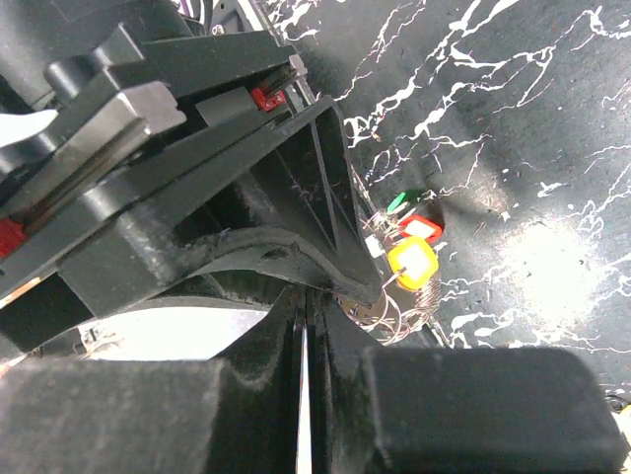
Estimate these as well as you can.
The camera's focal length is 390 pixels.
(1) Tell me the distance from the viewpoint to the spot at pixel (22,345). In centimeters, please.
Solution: 8.6 centimeters
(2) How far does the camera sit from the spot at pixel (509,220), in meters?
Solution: 0.295 meters
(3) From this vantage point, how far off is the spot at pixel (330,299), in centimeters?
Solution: 12.4 centimeters
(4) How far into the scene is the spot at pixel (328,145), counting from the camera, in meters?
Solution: 0.142 meters
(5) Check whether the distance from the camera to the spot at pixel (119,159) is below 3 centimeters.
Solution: no
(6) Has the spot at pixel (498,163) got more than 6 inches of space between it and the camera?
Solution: yes
